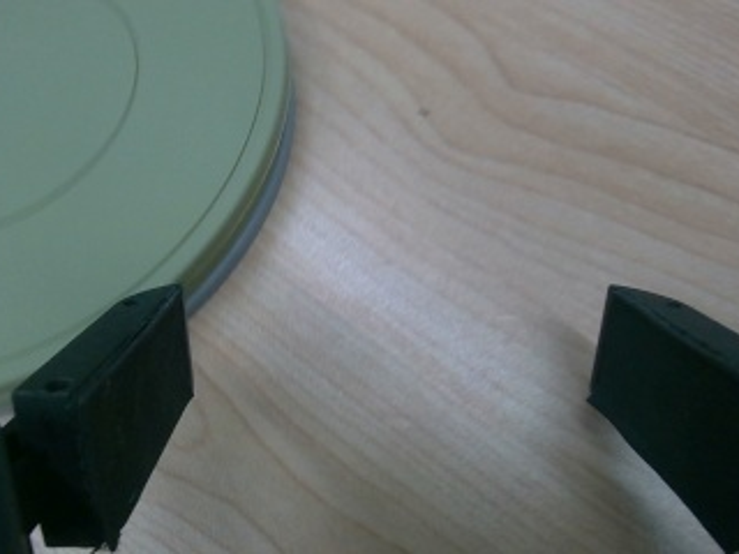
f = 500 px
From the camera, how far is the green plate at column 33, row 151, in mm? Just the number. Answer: 126
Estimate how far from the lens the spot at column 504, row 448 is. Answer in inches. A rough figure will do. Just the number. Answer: 4
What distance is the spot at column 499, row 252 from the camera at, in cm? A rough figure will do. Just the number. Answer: 12
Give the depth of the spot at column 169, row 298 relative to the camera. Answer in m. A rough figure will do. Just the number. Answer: 0.08
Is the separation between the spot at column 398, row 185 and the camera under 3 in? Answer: no
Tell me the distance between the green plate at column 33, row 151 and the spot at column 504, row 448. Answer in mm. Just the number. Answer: 136
